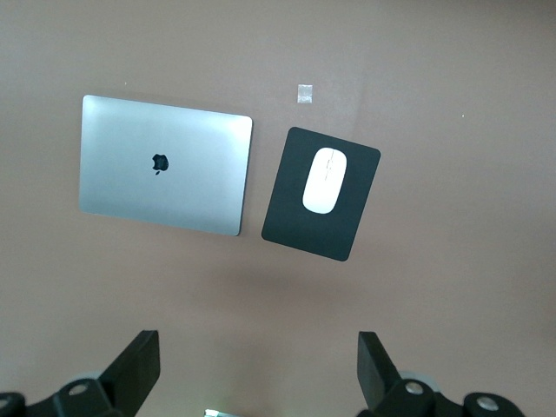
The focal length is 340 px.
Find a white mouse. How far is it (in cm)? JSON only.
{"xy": [323, 179], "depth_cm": 58.5}
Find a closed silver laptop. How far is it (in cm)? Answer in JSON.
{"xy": [165, 165], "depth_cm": 58.7}
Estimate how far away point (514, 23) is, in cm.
52.4
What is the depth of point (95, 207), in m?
0.61
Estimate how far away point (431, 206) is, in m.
0.58
